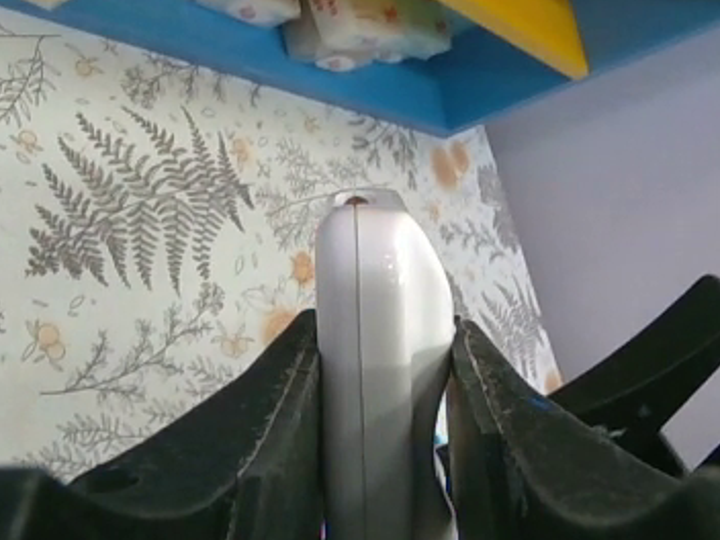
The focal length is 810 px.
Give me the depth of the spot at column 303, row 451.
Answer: 10.5 centimeters
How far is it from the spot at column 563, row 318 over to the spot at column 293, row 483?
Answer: 75.1 centimeters
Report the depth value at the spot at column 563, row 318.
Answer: 81.6 centimeters
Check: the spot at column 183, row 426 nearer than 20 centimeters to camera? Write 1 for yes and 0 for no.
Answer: 1
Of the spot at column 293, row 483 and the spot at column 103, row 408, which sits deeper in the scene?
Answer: the spot at column 103, row 408
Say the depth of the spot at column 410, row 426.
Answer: 11.8 centimeters
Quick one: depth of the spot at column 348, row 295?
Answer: 11.6 centimeters
